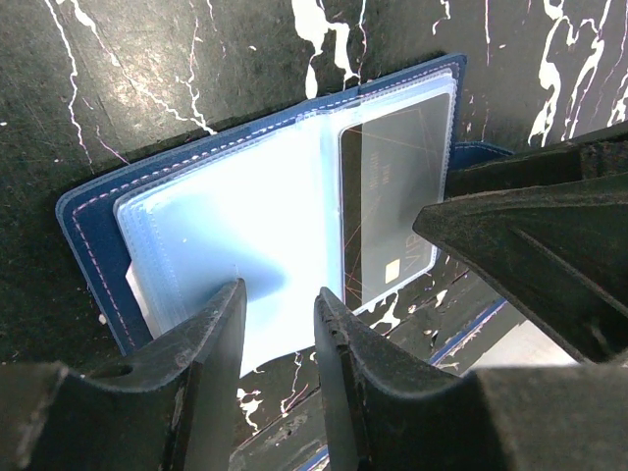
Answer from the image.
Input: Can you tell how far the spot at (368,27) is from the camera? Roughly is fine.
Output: The camera is separated from the spot at (368,27) by 0.14 metres.
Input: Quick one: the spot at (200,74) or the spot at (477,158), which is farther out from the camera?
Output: Of the spot at (477,158) and the spot at (200,74), the one with the larger depth is the spot at (477,158).
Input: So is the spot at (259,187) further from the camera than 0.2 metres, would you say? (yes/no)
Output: No.
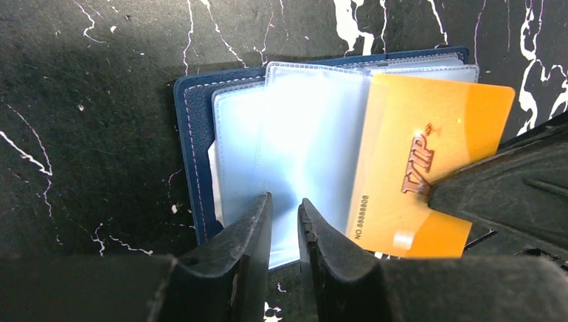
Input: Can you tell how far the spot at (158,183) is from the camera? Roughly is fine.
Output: The camera is separated from the spot at (158,183) by 0.13 metres.
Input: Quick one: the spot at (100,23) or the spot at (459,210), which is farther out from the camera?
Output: Of the spot at (459,210) and the spot at (100,23), the one with the larger depth is the spot at (459,210).
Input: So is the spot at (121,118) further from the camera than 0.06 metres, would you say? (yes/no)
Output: Yes.
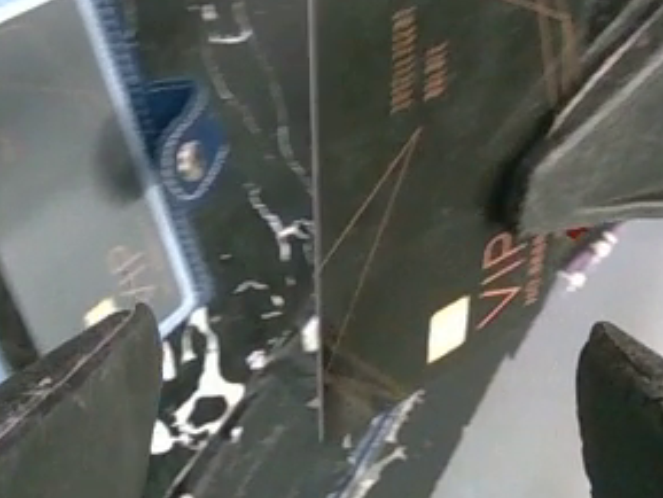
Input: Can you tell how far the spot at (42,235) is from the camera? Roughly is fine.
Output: The camera is separated from the spot at (42,235) by 0.23 metres.
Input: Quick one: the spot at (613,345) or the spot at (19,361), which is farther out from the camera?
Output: Of the spot at (19,361) and the spot at (613,345), the one with the larger depth is the spot at (19,361).
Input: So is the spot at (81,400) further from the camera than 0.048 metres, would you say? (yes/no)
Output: Yes.
